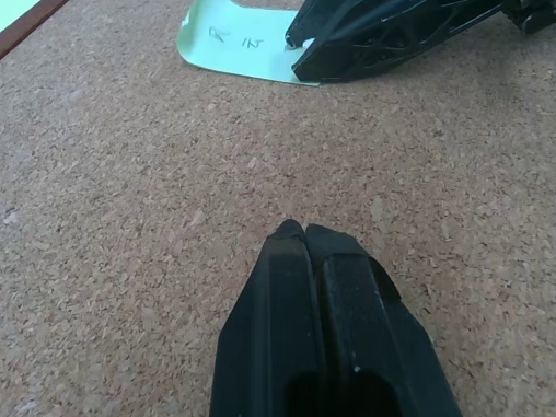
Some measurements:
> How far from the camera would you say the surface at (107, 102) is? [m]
Estimated at 0.168 m.
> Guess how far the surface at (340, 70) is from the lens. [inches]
Its depth is about 5.9 in.
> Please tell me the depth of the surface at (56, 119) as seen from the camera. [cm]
That's 16.5 cm.
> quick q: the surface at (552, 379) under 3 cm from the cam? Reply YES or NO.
NO.
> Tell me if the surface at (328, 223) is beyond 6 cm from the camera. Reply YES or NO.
YES.
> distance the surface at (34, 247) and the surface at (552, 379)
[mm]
Around 131 mm, point to point.
